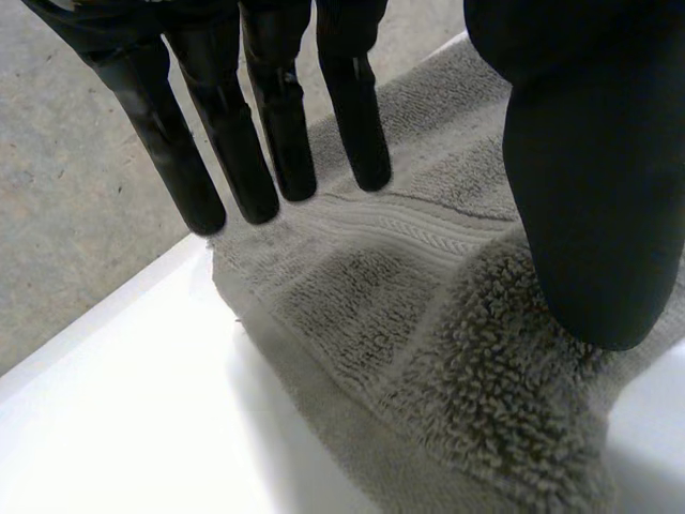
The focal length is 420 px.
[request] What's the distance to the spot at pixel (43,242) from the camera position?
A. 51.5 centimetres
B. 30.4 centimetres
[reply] A
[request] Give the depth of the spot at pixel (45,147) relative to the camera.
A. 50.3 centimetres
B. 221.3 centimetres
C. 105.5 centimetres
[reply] A
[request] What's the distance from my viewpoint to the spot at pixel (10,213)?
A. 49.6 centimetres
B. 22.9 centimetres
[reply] A
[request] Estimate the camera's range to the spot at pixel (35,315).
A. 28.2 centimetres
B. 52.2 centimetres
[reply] B
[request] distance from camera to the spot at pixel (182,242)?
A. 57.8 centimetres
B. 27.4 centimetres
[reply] A
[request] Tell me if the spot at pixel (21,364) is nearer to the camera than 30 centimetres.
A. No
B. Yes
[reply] A
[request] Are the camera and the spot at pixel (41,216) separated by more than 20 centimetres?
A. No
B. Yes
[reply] B
